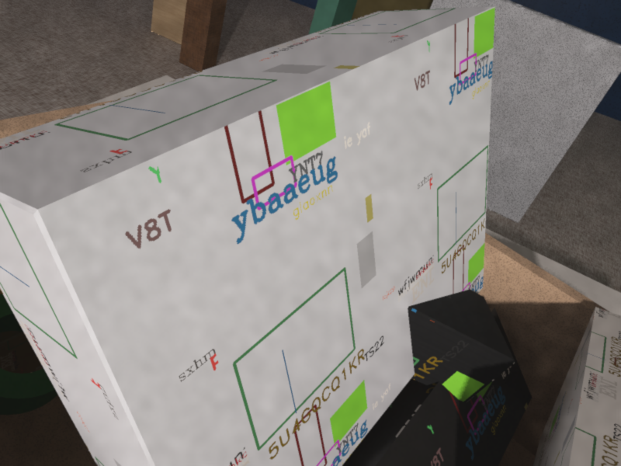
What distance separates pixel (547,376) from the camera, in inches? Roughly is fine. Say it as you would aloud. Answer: Twelve inches.
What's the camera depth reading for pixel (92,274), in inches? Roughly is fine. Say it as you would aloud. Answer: Four inches.
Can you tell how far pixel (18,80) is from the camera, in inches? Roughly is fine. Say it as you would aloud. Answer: Sixty-seven inches.
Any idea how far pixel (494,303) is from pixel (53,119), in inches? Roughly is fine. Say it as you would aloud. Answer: Eleven inches.
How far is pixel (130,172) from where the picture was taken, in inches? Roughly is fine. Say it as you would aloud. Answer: Four inches.
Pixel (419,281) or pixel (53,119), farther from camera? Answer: Pixel (53,119).
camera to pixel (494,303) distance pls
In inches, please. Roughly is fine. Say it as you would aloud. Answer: Thirteen inches.
